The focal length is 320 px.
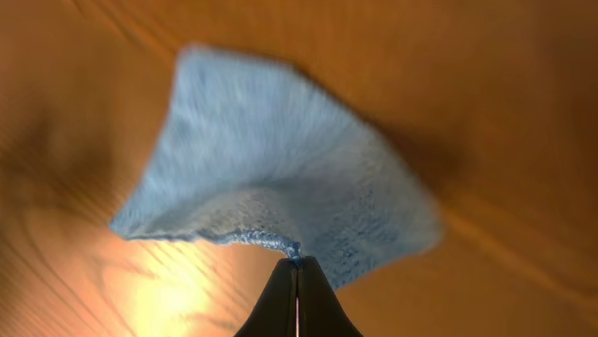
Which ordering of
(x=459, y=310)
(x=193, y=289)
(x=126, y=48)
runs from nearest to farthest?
(x=459, y=310) < (x=193, y=289) < (x=126, y=48)

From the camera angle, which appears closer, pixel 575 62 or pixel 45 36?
pixel 575 62

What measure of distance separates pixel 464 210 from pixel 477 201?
1.5 cm

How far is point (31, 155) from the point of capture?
34.7 centimetres

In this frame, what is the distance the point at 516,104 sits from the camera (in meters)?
0.30

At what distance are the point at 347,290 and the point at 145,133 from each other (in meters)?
0.26

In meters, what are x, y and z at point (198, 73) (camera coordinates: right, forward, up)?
(-0.105, 0.328, 0.098)

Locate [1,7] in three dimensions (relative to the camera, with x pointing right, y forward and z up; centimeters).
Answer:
(-34.7, 36.2, 18.8)

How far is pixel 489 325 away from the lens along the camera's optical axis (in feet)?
0.95

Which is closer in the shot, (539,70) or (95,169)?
(539,70)

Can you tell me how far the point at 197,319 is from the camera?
31.7 cm

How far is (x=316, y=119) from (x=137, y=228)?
0.22 meters

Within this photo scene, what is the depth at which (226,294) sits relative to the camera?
315mm

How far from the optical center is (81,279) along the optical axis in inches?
13.09

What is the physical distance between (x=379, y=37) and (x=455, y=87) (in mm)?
88

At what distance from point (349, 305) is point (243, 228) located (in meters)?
0.12

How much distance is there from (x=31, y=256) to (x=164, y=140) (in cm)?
19.5

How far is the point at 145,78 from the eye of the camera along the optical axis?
1.112 ft

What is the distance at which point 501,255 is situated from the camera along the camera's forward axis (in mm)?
293

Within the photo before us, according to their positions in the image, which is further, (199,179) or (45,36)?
(45,36)

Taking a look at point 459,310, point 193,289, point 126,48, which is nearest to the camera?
point 459,310

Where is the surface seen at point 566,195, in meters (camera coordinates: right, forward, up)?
(0.241, 0.291, -0.024)

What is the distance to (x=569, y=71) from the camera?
0.977ft
